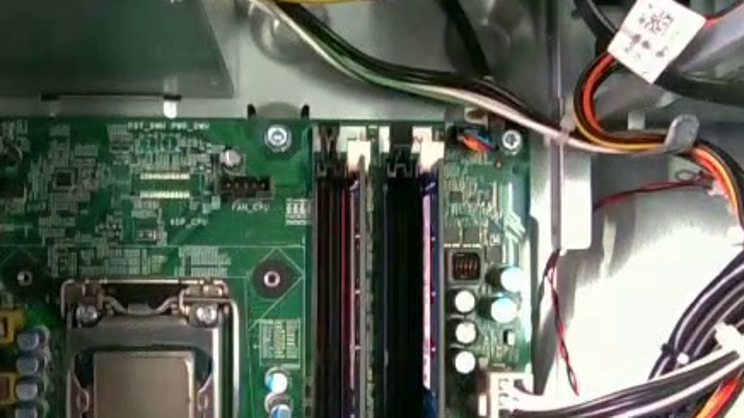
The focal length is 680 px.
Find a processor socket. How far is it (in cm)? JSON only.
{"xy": [144, 410], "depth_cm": 19.9}
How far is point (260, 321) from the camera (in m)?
0.207
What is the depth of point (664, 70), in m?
0.147
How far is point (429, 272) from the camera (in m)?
0.188
